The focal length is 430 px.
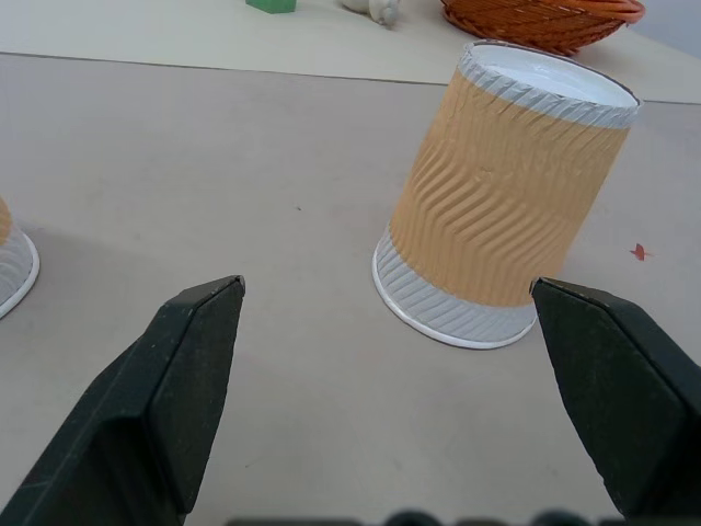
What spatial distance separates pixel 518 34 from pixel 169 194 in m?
0.475

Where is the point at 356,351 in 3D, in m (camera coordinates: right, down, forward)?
(0.002, 0.028, 0.143)

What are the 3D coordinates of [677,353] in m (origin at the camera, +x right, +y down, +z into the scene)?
(0.050, 0.014, 0.066)

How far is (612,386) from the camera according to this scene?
2.83 inches

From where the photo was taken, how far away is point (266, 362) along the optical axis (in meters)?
0.133

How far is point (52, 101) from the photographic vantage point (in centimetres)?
22.2

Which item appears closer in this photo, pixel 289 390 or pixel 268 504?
pixel 268 504

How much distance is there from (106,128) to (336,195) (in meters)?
0.119

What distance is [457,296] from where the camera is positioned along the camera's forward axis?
0.497ft

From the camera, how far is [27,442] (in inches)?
4.02

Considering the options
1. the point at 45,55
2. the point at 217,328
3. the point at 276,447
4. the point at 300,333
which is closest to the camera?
the point at 217,328

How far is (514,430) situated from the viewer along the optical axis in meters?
0.131

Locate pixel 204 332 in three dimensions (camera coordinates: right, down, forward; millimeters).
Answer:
(-26, 12, 76)

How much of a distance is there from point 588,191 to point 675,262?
13.2 cm

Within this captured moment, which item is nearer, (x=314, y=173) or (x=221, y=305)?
(x=221, y=305)

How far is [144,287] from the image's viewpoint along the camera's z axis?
0.145 metres

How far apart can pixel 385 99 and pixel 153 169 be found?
17.9cm

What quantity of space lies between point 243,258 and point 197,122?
111 millimetres

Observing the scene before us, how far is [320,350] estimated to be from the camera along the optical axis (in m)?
0.141

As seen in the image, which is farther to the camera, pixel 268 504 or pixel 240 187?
pixel 240 187

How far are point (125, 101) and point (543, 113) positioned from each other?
8.66 inches

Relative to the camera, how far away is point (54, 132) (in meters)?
0.202

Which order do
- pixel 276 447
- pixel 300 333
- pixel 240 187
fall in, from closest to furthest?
pixel 276 447
pixel 300 333
pixel 240 187
